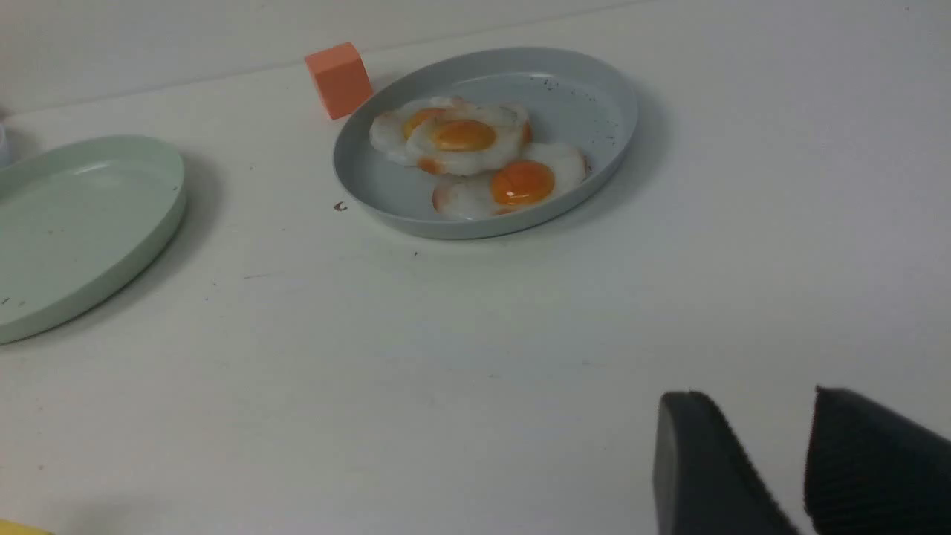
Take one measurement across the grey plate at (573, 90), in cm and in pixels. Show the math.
Physical size ≈ 18.5 cm
Edge pixels: (340, 180), (637, 106)
Apparent size = sqrt((637 - 340)^2 + (180 - 106)^2) = 306 px
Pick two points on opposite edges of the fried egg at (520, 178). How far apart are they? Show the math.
Physical size ≈ 9.0 cm
Edge pixels: (436, 211), (583, 154)
Apparent size = sqrt((583 - 436)^2 + (211 - 154)^2) = 158 px
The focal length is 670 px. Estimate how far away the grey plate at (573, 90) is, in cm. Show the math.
Depth = focal length * physical size / apparent size = 670 * 18.5 / 306 = 40.5 cm
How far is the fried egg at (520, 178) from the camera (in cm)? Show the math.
Depth = focal length * physical size / apparent size = 670 * 9.0 / 158 = 38.2 cm
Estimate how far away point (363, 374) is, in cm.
31.2
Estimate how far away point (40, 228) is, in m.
0.446
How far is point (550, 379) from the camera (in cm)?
29.1
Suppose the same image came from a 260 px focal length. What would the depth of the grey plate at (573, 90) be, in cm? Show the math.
Depth = focal length * physical size / apparent size = 260 * 18.5 / 306 = 15.7 cm
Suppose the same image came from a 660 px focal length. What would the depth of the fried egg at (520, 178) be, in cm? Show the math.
Depth = focal length * physical size / apparent size = 660 * 9.0 / 158 = 37.6 cm
